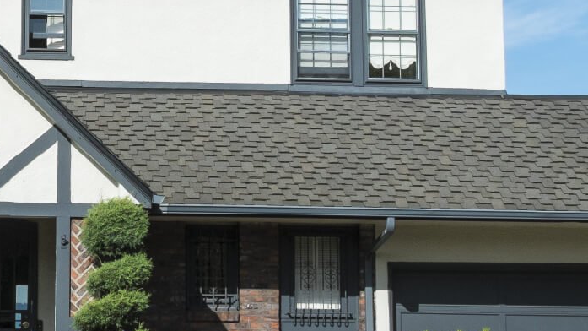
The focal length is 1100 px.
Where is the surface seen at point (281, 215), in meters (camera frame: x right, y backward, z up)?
(-0.15, -13.08, -0.60)

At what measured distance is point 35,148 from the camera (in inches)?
479

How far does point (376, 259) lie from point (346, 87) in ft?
9.69

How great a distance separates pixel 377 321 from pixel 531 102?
4400 mm

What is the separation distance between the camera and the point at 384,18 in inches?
627

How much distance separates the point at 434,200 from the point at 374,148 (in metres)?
1.34

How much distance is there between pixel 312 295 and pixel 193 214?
2047 mm

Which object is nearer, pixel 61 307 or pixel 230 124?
pixel 61 307

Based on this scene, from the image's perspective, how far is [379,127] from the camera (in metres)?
15.0

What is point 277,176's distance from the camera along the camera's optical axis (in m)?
13.6

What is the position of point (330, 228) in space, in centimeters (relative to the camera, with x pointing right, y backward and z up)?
(47, -1408, -81)

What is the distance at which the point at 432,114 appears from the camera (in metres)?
15.4

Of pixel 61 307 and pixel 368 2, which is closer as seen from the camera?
pixel 61 307

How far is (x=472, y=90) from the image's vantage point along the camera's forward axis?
16.0 m

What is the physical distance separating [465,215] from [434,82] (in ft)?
10.1

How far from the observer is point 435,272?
47.0 ft

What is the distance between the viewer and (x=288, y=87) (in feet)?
51.3

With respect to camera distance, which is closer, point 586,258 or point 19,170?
point 19,170

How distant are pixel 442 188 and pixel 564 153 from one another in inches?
84.9

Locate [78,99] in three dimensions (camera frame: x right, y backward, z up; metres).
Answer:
(-2.91, -14.89, 0.89)

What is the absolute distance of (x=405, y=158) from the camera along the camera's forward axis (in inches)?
562
